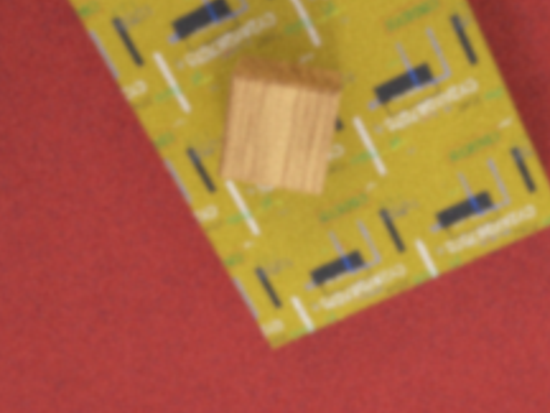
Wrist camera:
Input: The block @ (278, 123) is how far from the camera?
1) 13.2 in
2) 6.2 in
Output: 1)
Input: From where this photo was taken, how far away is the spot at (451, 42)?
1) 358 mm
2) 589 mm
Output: 1)
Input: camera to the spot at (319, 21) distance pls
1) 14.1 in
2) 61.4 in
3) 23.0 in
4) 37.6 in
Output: 1)
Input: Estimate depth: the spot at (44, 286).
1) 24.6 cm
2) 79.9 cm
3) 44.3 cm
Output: 3)
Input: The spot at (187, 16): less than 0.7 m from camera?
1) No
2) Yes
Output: 2)
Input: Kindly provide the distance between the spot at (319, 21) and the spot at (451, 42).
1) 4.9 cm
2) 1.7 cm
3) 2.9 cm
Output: 1)
